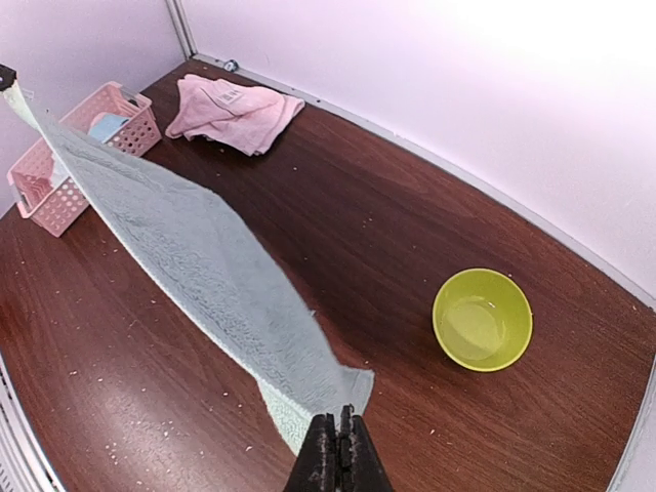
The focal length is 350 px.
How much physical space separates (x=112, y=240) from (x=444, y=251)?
0.486 metres

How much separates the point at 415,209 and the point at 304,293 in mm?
189

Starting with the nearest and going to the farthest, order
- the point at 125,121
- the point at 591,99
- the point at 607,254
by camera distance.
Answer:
the point at 591,99 → the point at 607,254 → the point at 125,121

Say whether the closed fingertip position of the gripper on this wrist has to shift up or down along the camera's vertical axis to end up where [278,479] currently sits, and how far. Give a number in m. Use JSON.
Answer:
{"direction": "down", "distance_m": 0.191}

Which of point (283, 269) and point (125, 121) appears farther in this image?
point (125, 121)

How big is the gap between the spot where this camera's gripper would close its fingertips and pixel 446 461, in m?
0.298

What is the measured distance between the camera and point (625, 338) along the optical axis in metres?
0.346

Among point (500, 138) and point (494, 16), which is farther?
point (500, 138)

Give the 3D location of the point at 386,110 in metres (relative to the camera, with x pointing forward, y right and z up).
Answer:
(0.536, 0.088, 0.219)

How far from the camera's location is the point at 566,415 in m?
0.311

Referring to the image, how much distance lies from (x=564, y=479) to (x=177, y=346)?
1.600 ft

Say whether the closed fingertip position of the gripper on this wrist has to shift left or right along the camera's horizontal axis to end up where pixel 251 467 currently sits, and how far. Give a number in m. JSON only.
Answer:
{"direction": "left", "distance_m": 0.088}

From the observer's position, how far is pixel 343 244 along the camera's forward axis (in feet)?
1.452

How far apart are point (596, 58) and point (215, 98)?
1.877 ft

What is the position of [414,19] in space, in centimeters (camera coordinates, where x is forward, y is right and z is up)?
(38.1, 10.7, 29.2)

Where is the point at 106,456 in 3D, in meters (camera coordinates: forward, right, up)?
(0.306, -0.277, -0.260)

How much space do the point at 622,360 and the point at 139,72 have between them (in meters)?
1.109

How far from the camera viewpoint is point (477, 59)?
36.6 cm

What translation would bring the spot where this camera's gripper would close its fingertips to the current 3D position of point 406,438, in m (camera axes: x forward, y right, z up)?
(0.228, 0.075, -0.149)

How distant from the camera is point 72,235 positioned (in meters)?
0.476

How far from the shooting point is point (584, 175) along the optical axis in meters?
0.365

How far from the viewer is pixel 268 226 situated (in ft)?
1.519

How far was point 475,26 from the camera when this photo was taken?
0.334m

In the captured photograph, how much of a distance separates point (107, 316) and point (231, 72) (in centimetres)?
57.0

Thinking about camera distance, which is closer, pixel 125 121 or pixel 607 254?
pixel 607 254

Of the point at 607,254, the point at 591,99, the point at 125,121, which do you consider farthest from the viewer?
the point at 125,121

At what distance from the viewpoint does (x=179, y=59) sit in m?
0.776
